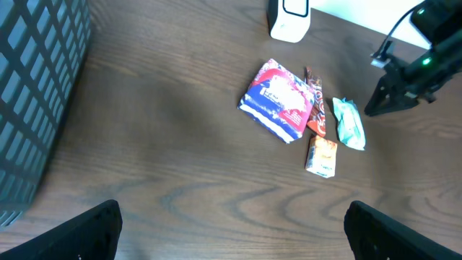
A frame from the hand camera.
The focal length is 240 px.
Question: I'm curious how wide the purple-and-red packet located at (278, 100) is. (in millimeters)
Answer: 137

Question: How far is the purple-and-red packet located at (278, 100) to the white barcode scanner located at (289, 11) (millimeters)?
Answer: 219

